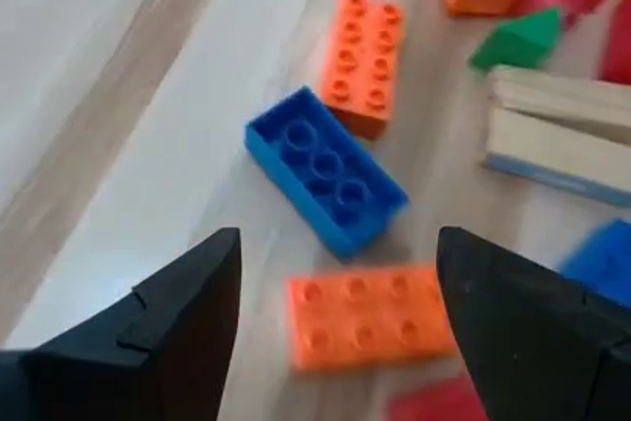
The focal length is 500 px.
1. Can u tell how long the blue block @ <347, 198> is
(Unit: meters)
0.065
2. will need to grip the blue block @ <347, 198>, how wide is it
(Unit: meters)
0.035
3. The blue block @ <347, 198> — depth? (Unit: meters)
0.195
